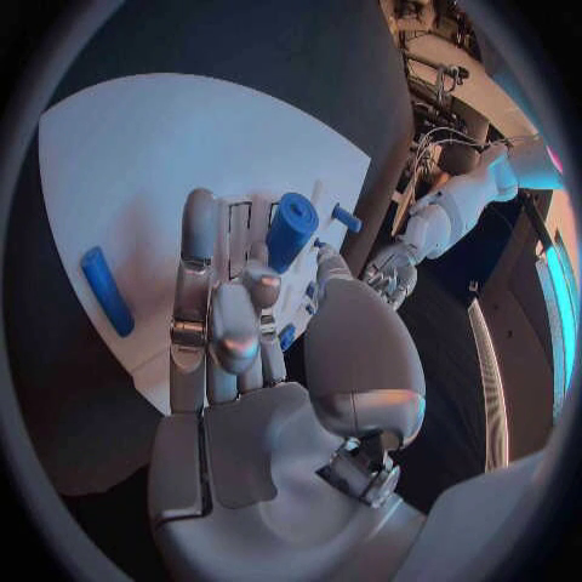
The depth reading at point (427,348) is 104.5 cm.
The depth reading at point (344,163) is 19.2 cm.
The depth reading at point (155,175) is 6.3 cm.
